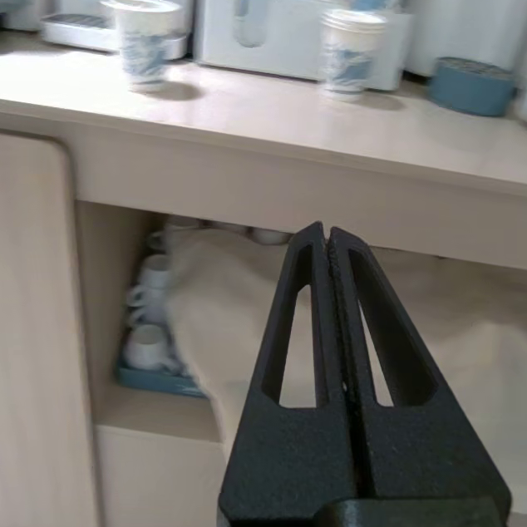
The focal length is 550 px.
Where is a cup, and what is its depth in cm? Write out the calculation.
Location: (355, 28)
Opposite edges: (322, 50), (373, 59)
Apparent size = sqrt((373 - 322)^2 + (59 - 50)^2) = 52 px
Real size ≈ 6.4 cm
Depth = focal length * real size / apparent size = 550 * 6.4 / 52 = 67.7 cm
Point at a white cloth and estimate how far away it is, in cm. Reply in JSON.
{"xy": [506, 321], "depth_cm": 81.9}
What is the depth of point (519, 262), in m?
0.61
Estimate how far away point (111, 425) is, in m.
0.83
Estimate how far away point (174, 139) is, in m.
0.56
